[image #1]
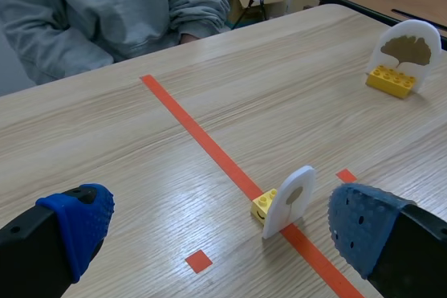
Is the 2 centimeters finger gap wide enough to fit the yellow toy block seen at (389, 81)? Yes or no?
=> no
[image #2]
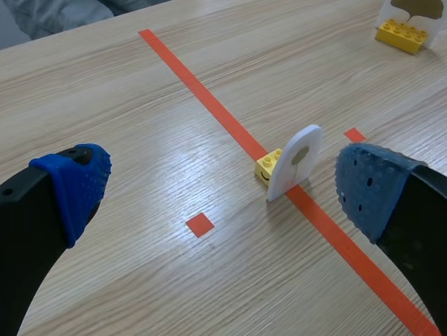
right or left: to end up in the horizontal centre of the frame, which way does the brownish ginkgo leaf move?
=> left
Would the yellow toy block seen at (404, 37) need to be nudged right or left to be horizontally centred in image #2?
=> left
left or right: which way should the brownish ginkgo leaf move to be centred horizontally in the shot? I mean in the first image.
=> left
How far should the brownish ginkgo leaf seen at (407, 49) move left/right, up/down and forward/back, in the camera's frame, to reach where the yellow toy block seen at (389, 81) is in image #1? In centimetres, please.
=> left by 2.2 centimeters; down by 4.6 centimeters; forward by 1.3 centimeters
